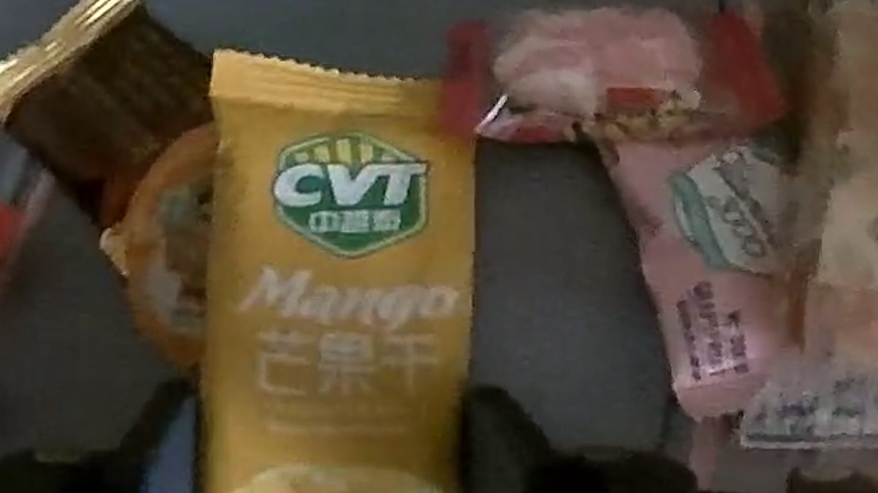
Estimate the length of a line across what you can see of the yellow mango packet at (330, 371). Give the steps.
Physical size ≈ 3.9 cm
Edge pixels: (203, 366), (467, 377)
Size in pixels = √((467 - 203)² + (377 - 366)²) = 264 px
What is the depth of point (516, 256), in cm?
18.4
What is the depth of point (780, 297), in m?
0.151
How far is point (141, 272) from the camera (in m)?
0.188
